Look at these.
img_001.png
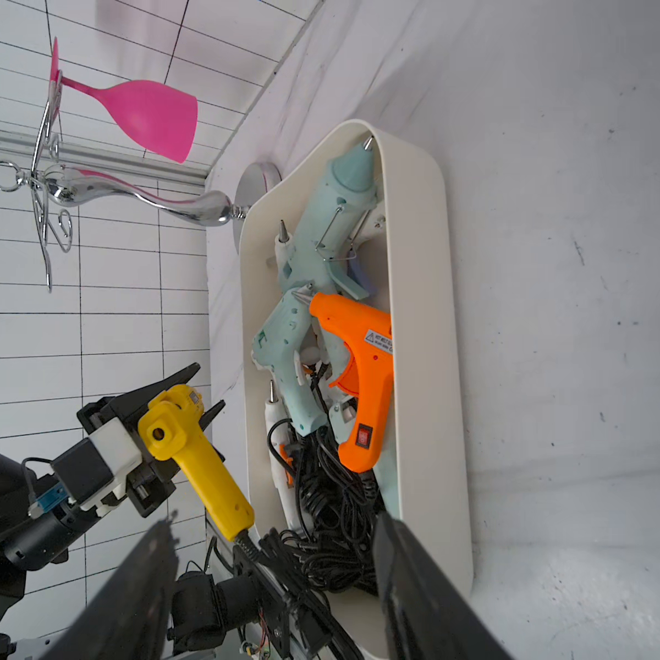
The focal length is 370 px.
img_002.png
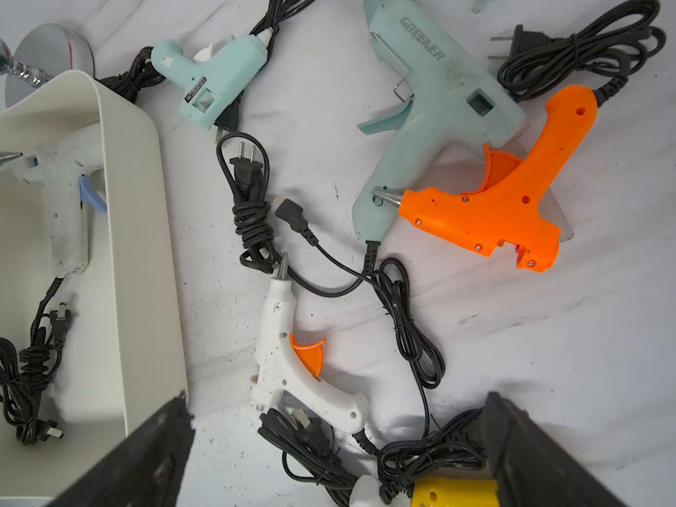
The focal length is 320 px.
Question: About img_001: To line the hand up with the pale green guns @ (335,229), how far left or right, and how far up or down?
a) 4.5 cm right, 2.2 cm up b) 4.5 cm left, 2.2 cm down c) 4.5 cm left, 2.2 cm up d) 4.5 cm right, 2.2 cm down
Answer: a

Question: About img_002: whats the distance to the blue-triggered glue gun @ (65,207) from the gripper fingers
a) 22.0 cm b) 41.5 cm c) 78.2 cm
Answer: b

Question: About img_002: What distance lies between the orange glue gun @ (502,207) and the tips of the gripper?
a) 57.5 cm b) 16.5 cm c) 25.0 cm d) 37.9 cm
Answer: b

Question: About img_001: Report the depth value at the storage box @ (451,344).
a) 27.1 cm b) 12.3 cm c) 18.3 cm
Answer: a

